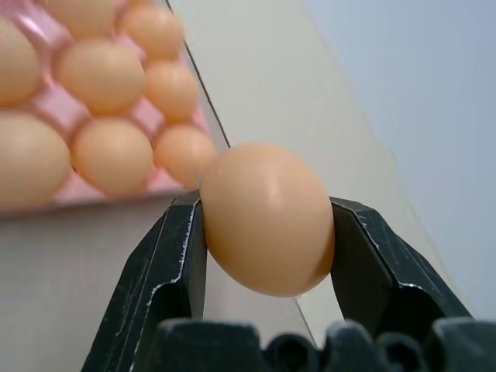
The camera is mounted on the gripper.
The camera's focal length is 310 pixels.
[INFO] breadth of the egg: 3.6 cm
